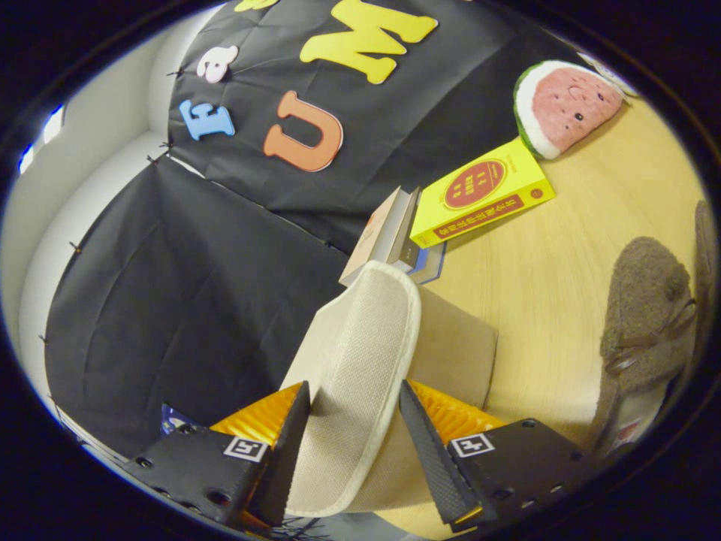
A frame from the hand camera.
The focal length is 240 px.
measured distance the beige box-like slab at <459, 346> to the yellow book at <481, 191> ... 29.4 centimeters
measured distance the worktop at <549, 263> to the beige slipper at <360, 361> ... 25.1 centimeters
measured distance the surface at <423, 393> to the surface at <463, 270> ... 30.7 centimeters
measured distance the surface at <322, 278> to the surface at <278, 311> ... 25.3 centimeters
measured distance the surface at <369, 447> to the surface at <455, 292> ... 31.1 centimeters
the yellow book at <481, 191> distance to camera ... 34.1 centimeters
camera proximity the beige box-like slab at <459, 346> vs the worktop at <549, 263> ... the beige box-like slab
